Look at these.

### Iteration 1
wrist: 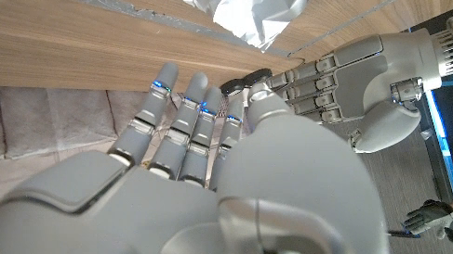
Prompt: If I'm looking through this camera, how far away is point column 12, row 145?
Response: about 32.5cm

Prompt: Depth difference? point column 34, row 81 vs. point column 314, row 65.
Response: about 5.1cm

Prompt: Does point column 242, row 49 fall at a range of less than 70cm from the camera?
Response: yes

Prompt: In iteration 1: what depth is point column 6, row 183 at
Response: about 31.1cm


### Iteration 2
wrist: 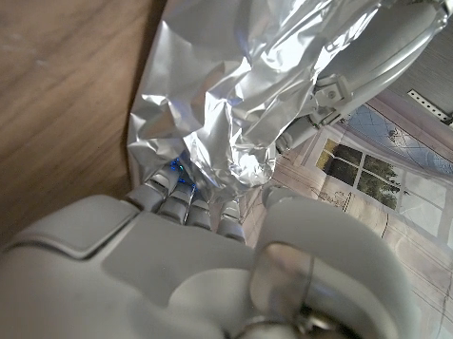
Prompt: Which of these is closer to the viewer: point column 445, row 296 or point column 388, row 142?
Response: point column 445, row 296

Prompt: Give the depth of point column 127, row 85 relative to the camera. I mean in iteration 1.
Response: about 45.7cm


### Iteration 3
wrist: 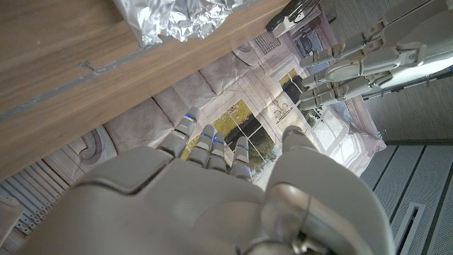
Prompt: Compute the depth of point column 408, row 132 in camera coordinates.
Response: about 164.2cm

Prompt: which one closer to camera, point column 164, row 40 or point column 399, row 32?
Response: point column 399, row 32

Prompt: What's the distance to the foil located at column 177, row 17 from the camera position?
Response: about 17.9cm

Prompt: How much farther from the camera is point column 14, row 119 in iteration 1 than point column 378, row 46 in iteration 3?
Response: 12.5cm

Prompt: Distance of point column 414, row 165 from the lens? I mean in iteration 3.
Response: about 149.6cm

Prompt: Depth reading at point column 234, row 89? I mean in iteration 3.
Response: about 60.5cm

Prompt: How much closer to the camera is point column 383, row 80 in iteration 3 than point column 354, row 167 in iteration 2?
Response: 55.7cm

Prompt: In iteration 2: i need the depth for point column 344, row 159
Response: about 77.3cm

